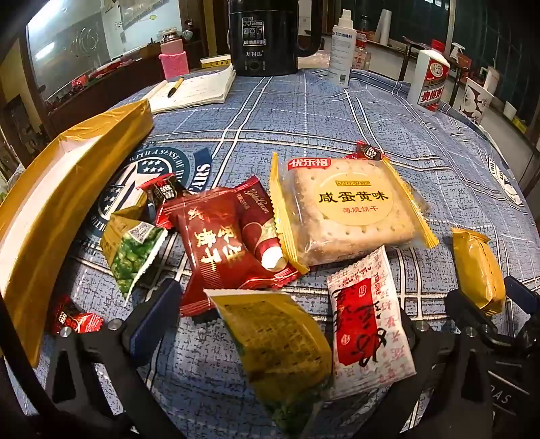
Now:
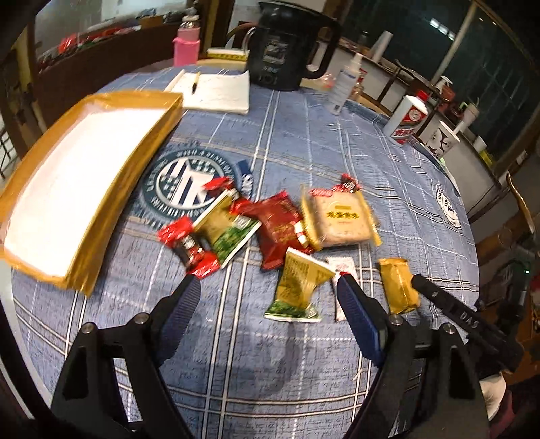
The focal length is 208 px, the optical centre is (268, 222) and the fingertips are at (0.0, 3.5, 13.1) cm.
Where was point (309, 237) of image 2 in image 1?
[285, 249]
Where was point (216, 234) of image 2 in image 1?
[110, 253]
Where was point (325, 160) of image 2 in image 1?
[330, 131]
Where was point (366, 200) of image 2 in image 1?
[400, 175]
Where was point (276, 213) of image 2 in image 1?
[213, 211]
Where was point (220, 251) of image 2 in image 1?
[120, 280]
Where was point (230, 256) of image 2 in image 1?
[130, 288]
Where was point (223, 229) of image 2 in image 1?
[116, 245]
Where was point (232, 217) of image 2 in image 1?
[129, 226]
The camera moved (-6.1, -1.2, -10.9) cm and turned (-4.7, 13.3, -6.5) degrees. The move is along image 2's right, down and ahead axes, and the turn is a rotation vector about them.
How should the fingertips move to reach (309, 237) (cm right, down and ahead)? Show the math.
Match in image 1: (285, 249)
Lens distortion: small
With the camera's turn undone = (285, 249) rotated by (4.7, -13.3, 6.5) degrees = (234, 231)
Shift in x = 234 - 309 = -75 px
Pixels from centre = 234 - 268 = -34 px
Depth = (focal length * move right - pixels from centre * move ahead) / shift = (208 * (-6.1) - (-34) * (-10.9)) / (-75) = (-1268.8 - 370.6) / (-75) = -1639.4 / (-75) = 21.9 cm
Right of the camera: about 4.5 cm
Down from the camera: about 1.6 cm
Offset = (right, down, depth) - fingertips = (4.5, 1.6, 21.9) - (0.0, 3.5, 13.1) = (4.5, -1.9, 8.8) cm
Between the fingers? no
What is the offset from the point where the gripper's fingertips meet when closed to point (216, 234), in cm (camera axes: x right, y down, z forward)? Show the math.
Match in image 1: (110, 253)
Lens distortion: too large to triangulate
Estimated depth: about 18.1 cm
Right of the camera = (x - centre x) * depth / focal length = (216 - 268) * 18.1 / 208 = -4.5 cm
Down from the camera = (y - centre y) * depth / focal length = (234 - 222) * 18.1 / 208 = 1.0 cm
Offset = (right, down, depth) - fingertips = (-4.5, 1.0, 18.1) - (0.0, 3.5, 13.1) = (-4.5, -2.5, 5.0) cm
Between the fingers? no
